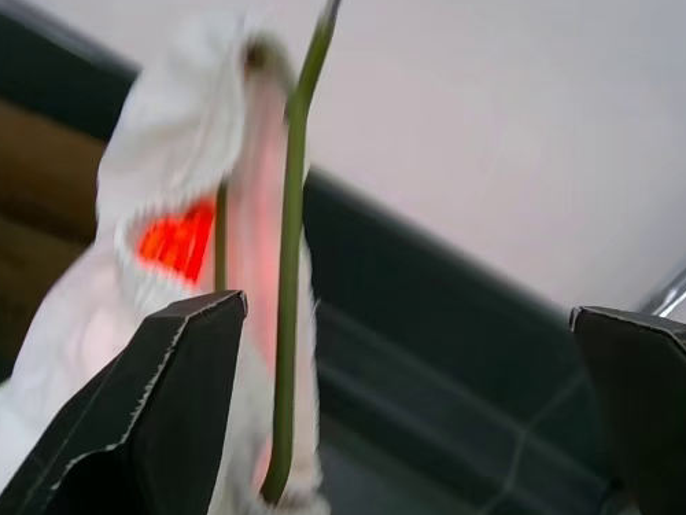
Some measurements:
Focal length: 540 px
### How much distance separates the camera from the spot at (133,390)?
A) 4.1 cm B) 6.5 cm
B

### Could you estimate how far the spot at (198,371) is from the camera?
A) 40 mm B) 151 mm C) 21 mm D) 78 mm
D

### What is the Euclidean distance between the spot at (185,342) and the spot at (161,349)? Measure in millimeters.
4 mm.

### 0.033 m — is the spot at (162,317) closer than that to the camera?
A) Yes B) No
B

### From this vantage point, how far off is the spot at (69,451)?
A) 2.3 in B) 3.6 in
A

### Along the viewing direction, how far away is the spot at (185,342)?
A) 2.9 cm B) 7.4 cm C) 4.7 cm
B

